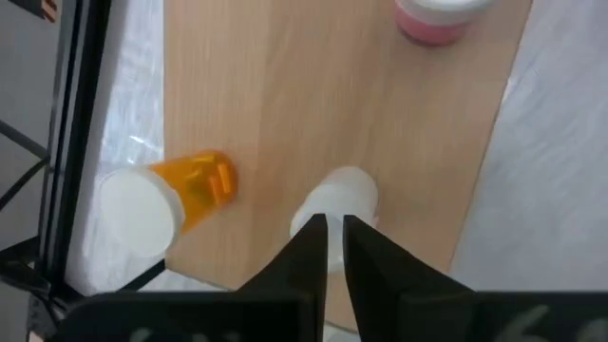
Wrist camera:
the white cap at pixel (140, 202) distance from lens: 0.14 m.
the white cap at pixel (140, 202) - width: 0.04 m.
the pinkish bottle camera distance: 0.09 m.
